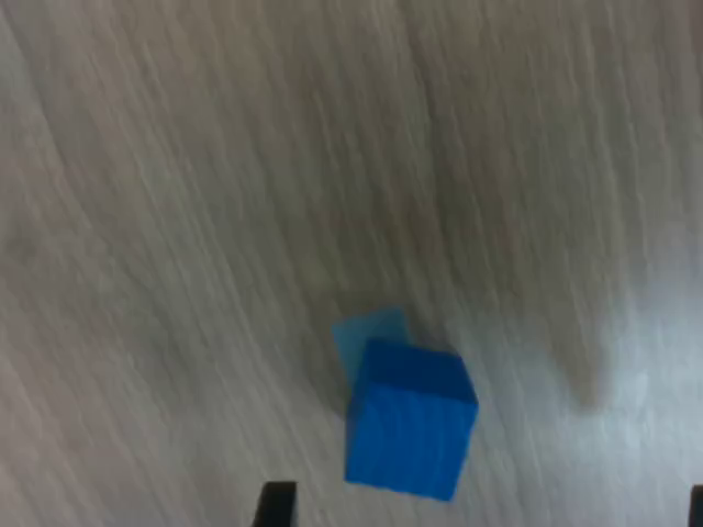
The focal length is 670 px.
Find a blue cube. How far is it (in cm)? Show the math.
Position in the image: (413, 406)
Opposite edges: (397, 489), (425, 350)
Apparent size = sqrt((425 - 397)^2 + (489 - 350)^2) = 142 px
Real size: about 3.4 cm
Distance = focal length * real size / apparent size = 670 * 3.4 / 142 = 16.0 cm
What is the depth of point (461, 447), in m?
0.150
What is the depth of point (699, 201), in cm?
15.9
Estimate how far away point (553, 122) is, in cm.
15.5
